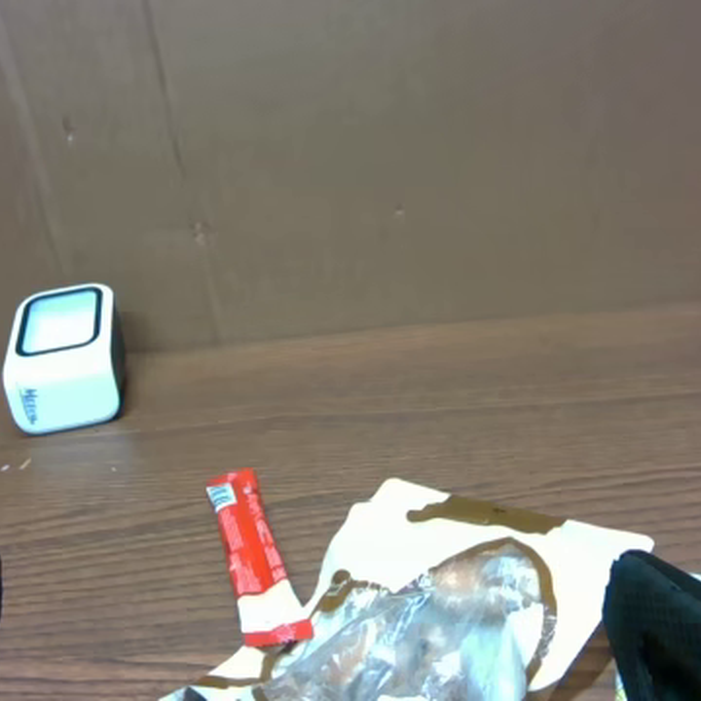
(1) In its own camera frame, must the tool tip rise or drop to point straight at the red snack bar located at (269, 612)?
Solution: down
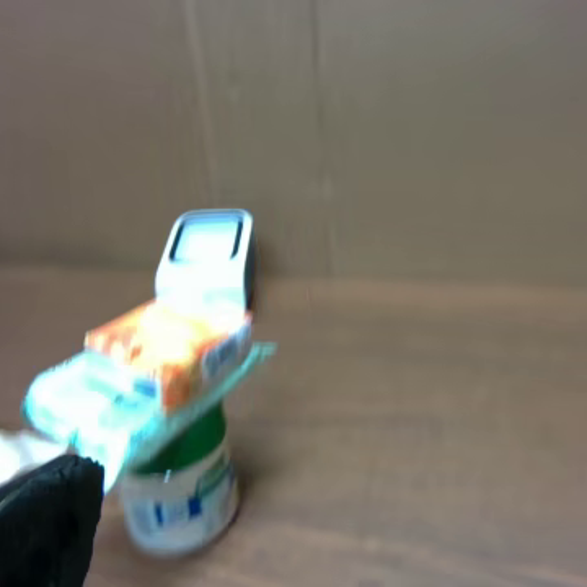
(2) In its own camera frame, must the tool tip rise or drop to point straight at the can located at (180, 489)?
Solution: down
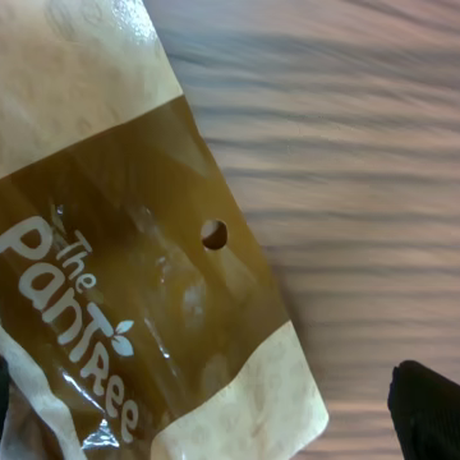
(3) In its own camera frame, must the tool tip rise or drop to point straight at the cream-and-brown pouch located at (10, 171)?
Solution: up
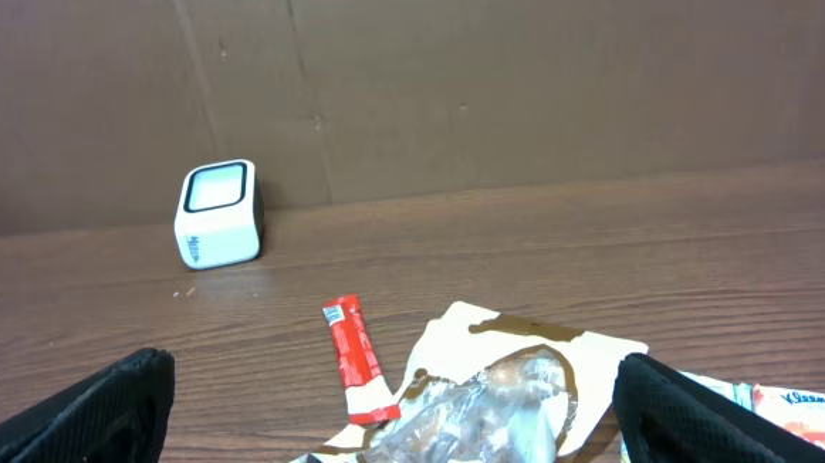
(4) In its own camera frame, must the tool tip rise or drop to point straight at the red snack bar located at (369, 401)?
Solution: down
